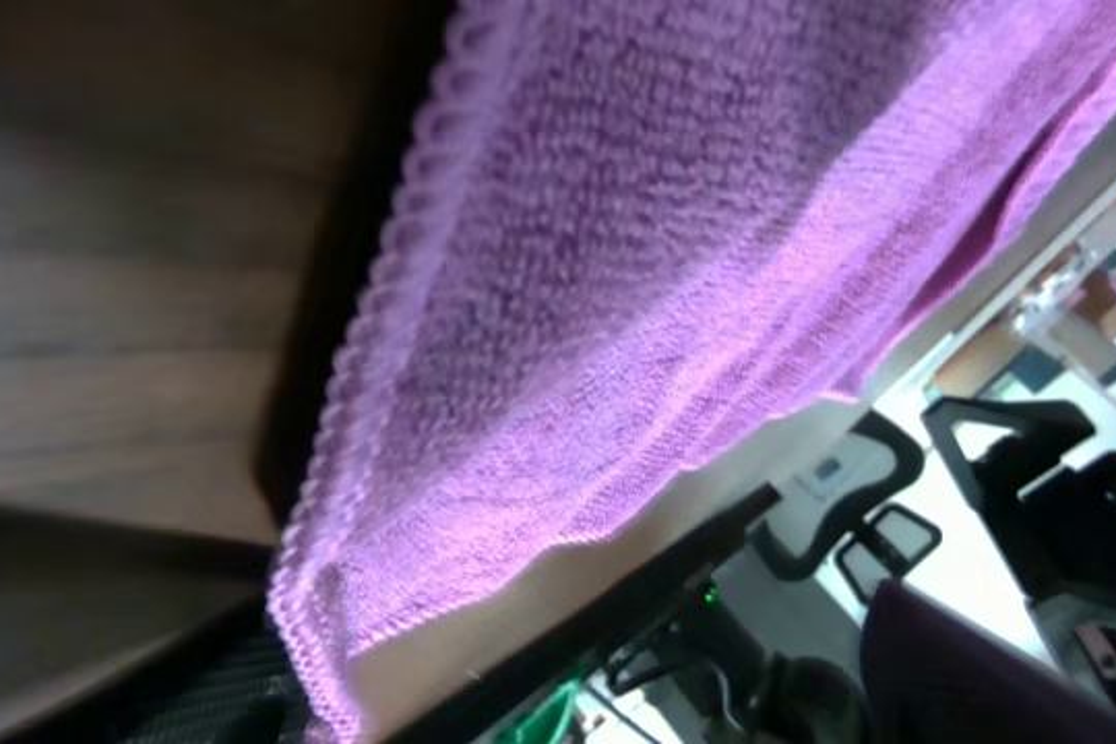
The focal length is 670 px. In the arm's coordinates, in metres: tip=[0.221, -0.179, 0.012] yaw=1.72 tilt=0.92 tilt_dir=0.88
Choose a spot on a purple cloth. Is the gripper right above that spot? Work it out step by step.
Purple cloth: at (718, 178)
Going straight down, the gripper lands at: (474, 485)
Error right in the picture: about 0.043 m
Error up in the picture: about 0.038 m
Picture right, in the arm's axes = (cos(yaw), sin(yaw)) = (cos(1.72), sin(1.72)) = (-0.149, 0.989)
Picture up, in the arm's axes = (-sin(yaw), cos(yaw)) = (-0.989, -0.149)
Move = error right * picture right + error up * picture up = 0.043 * (-0.149, 0.989) + 0.038 * (-0.989, -0.149) = (-0.044, 0.037) m
Goal = tip + move = (0.221, -0.179) + (-0.044, 0.037) = (0.177, -0.142) m
Distance to move = sqrt((-0.044)^2 + 0.037^2) = 0.057 m
Lined up (within 0.02 m)? 0.057 >= 0.02, so no
